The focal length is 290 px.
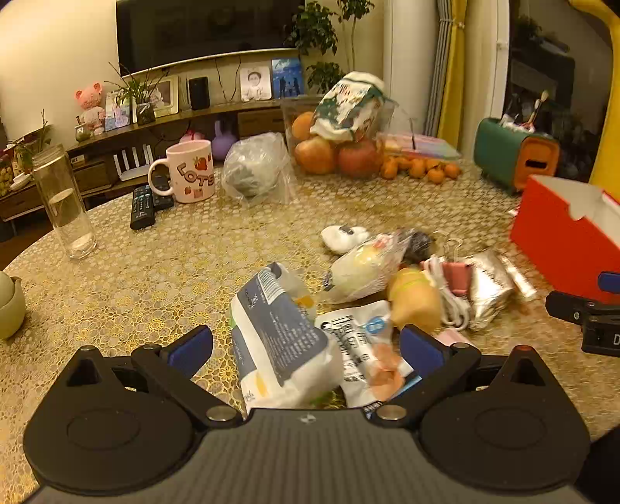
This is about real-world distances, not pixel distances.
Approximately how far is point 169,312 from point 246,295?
110mm

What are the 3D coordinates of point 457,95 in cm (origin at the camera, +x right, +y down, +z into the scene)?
(84.9, -92.0, 129.0)

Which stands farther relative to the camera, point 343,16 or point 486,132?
point 343,16

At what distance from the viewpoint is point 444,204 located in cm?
45.6

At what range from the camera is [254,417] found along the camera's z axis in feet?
0.19

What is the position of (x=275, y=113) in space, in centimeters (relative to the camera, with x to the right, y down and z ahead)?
(-17.2, -78.9, 144.1)

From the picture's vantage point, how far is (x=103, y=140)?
1257 millimetres

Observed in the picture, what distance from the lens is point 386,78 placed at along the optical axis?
1480mm

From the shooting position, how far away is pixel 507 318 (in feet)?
0.82

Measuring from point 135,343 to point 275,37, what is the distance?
1.82 meters

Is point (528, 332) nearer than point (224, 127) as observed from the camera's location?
Yes

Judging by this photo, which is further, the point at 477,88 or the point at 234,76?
the point at 234,76

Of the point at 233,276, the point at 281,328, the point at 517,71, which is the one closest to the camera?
the point at 281,328

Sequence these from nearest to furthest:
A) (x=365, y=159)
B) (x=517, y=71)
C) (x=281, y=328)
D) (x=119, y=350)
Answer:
(x=281, y=328) → (x=119, y=350) → (x=365, y=159) → (x=517, y=71)

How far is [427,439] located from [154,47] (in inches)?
79.39

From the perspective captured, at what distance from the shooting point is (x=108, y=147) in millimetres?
1386

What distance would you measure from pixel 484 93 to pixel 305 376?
1.78 meters

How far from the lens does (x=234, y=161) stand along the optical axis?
418 millimetres

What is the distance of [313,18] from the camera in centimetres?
117.6

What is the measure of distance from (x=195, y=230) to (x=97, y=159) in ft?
5.06

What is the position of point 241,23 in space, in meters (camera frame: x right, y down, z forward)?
(-0.390, -1.403, 1.278)

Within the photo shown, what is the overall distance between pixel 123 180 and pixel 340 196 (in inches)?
62.83

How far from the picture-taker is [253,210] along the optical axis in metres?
0.44
